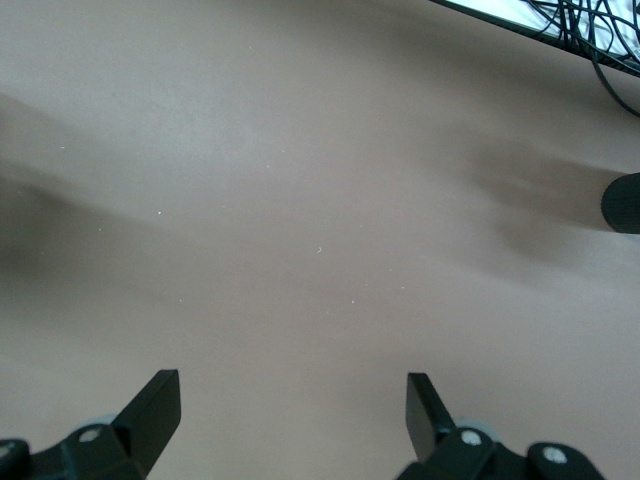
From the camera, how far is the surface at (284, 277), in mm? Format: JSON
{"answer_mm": 630}
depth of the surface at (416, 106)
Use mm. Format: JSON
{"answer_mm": 616}
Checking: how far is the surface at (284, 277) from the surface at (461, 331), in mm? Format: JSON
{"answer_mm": 303}
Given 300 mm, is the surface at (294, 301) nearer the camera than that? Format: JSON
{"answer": false}
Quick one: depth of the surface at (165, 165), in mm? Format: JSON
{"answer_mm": 623}
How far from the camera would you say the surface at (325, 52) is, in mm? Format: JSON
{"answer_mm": 613}
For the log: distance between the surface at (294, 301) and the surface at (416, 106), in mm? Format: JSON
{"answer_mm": 370}
